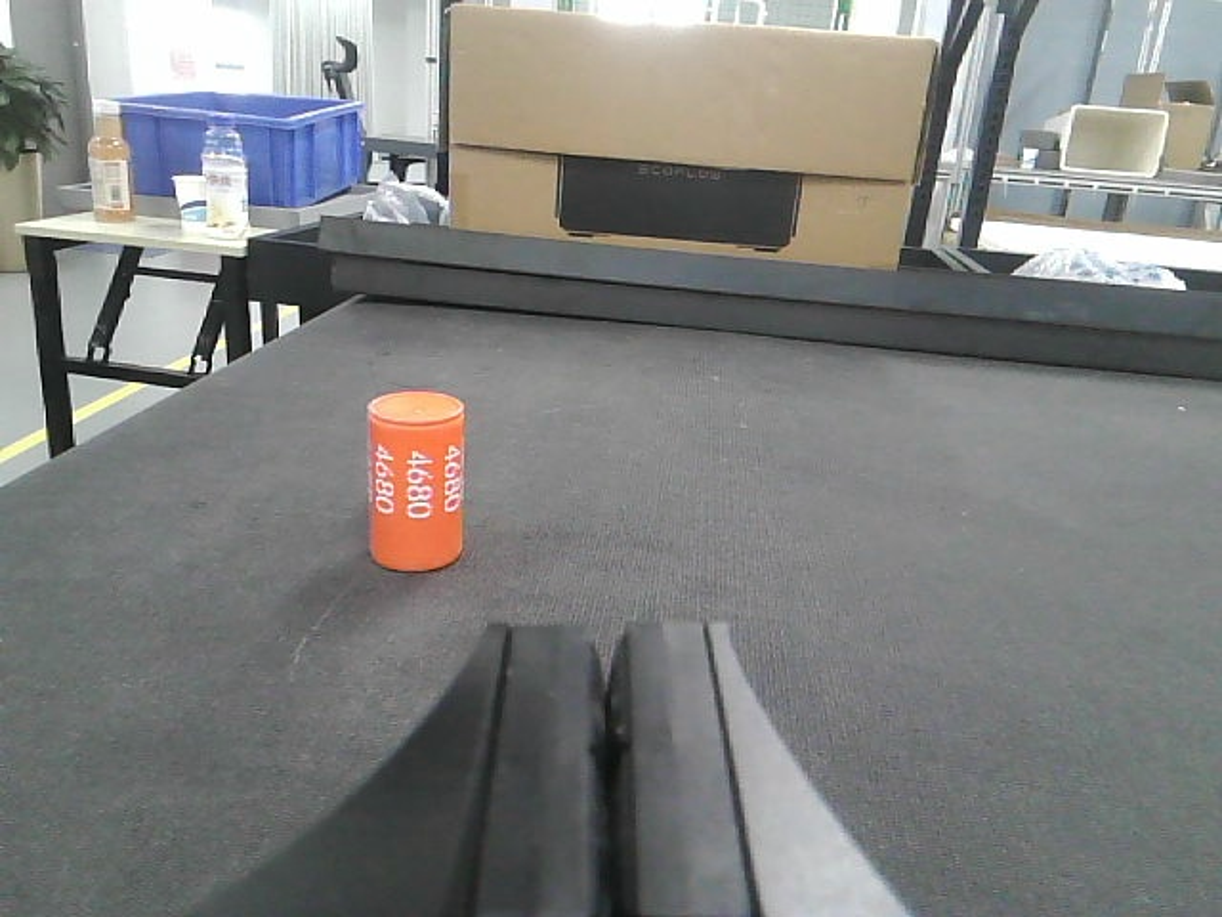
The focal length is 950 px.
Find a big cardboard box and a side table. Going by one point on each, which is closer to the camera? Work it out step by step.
Big cardboard box: at (690, 136), depth ≈ 93.4 cm
Side table: at (115, 234), depth ≈ 151.0 cm
Depths: 93.4 < 151.0
Answer: big cardboard box
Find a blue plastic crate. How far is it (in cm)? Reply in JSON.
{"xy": [287, 157], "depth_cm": 161.9}
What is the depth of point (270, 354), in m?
0.816
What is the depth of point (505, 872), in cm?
7.3
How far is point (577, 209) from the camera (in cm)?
97.4
